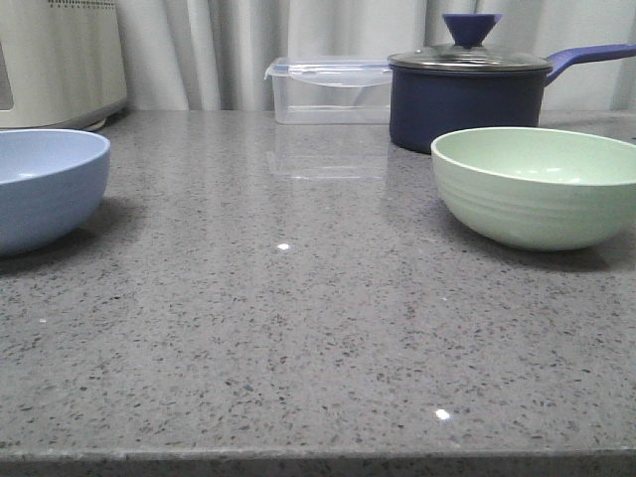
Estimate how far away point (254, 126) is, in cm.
78.2
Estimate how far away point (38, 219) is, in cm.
27.1
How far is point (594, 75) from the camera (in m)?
0.747
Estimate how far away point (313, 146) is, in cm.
65.6
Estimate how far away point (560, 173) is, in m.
0.359
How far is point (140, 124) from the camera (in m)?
0.756
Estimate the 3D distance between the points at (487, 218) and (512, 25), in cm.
57.6
